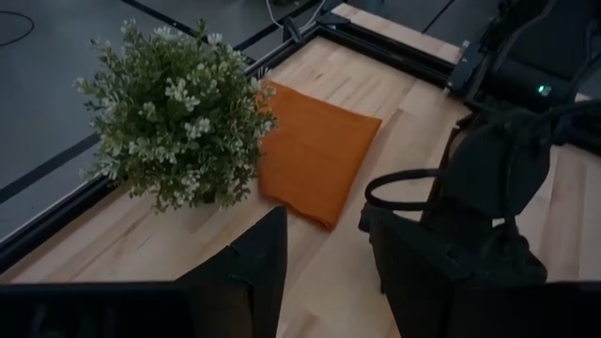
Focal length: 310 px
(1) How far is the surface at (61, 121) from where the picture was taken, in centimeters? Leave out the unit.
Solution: 163.3
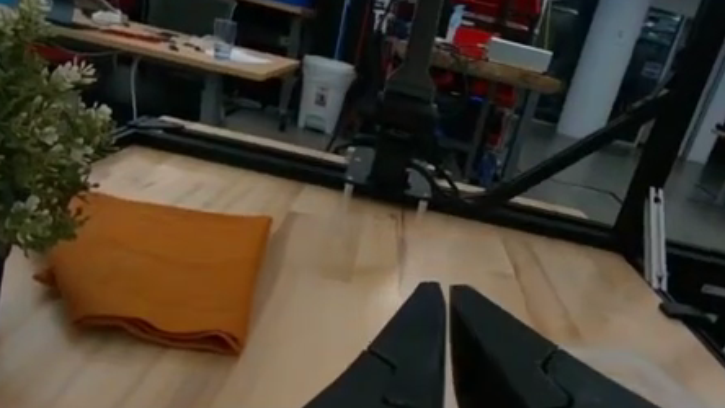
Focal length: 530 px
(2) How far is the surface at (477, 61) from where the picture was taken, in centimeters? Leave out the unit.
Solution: 252.4
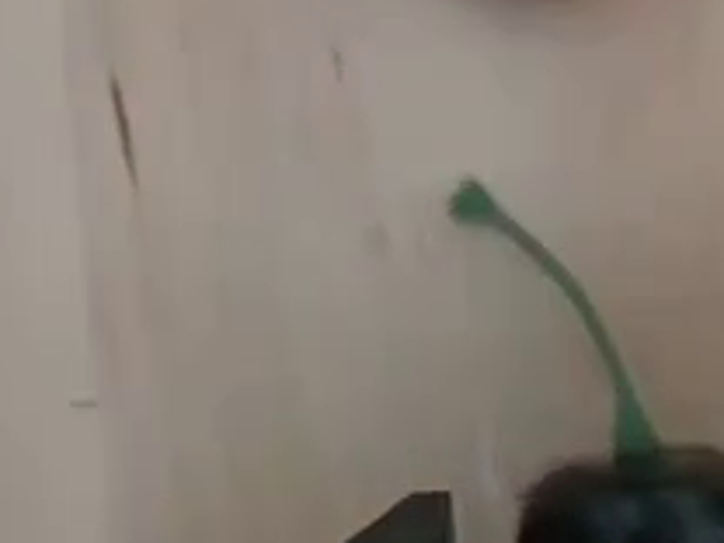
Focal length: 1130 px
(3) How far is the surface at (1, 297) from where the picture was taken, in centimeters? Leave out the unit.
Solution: 13.2
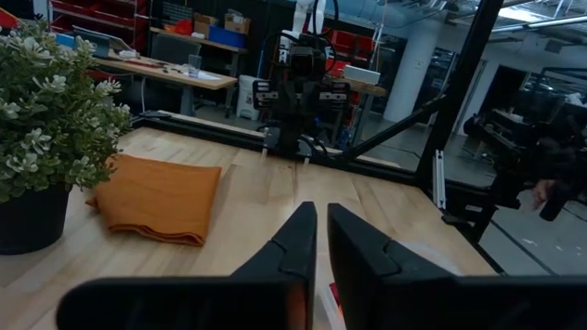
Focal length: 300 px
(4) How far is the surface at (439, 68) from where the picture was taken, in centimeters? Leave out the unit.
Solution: 496.6
